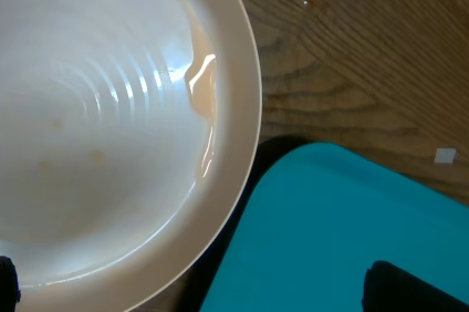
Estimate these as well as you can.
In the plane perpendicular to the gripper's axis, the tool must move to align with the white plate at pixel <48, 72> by 2.5 inches to the left and 1.3 inches up.
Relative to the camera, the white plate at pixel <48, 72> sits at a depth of 6.2 inches.
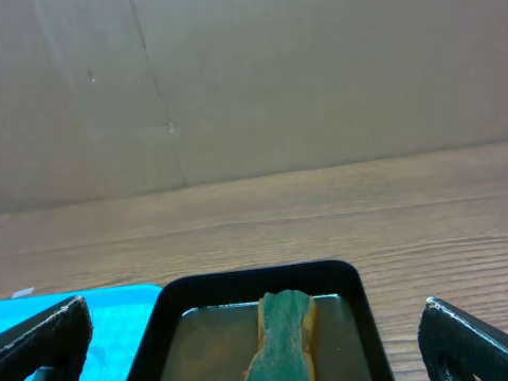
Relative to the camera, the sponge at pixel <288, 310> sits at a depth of 11.5 inches.
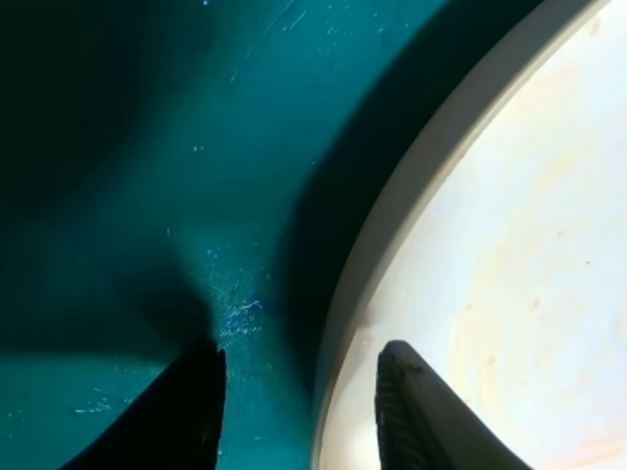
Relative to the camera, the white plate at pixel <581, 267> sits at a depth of 4.5 inches.
